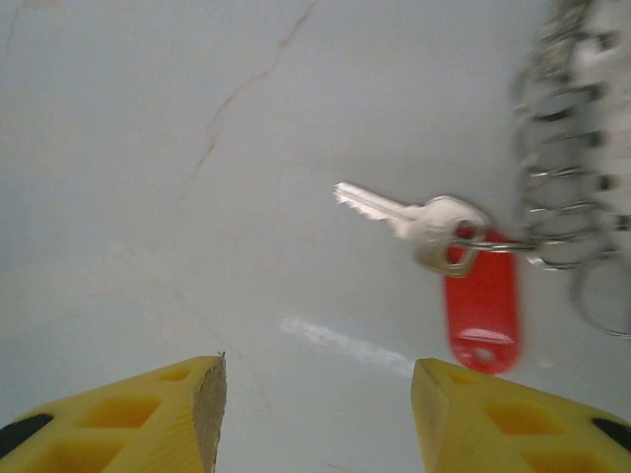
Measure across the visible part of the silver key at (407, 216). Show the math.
Physical span ~ 4.4 cm
Edge pixels: (338, 184), (454, 239)
Apparent span = sqrt((454 - 338)**2 + (239 - 184)**2) = 128 px
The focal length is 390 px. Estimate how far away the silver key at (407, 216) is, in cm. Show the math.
Depth = focal length * physical span / apparent span = 390 * 4.4 / 128 = 13.4 cm
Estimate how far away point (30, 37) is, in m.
0.214
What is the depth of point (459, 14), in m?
0.112
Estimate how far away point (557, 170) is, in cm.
10.7
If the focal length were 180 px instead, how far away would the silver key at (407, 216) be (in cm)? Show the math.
Depth = focal length * physical span / apparent span = 180 * 4.4 / 128 = 6.2 cm
